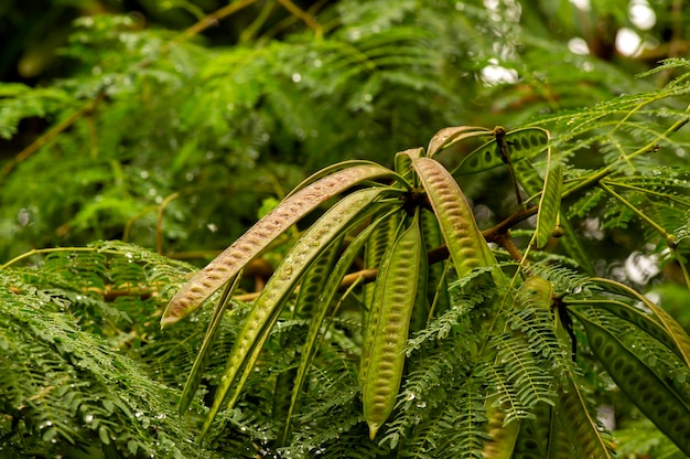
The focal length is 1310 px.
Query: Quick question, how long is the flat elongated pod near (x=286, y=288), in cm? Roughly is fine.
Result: Approximately 16 cm
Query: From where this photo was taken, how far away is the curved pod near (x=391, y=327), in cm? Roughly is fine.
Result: Approximately 70 cm
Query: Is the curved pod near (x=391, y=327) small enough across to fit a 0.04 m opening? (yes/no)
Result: Yes
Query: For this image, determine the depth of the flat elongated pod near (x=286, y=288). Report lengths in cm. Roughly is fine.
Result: Approximately 69 cm
